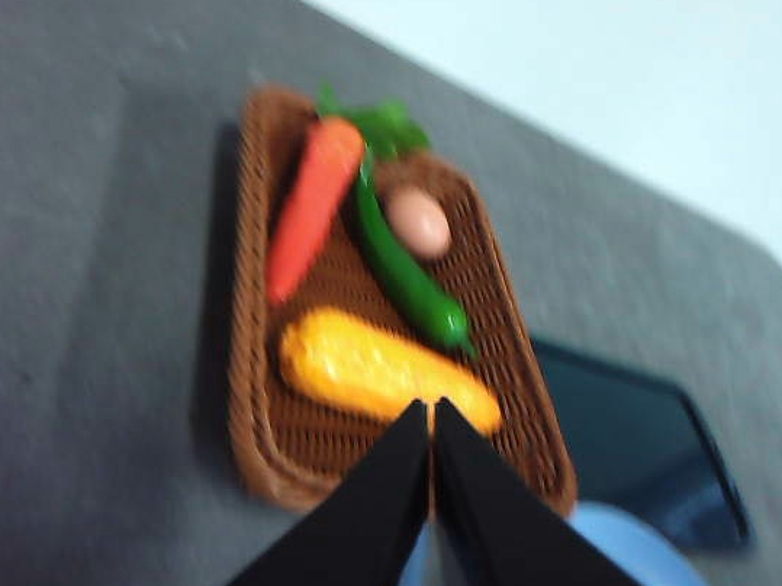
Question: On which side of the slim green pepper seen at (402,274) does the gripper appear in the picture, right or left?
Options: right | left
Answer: right

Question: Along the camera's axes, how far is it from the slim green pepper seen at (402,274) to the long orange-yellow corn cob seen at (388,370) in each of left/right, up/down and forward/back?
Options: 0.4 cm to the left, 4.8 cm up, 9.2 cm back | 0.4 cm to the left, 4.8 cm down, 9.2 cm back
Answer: 0.4 cm to the left, 4.8 cm down, 9.2 cm back

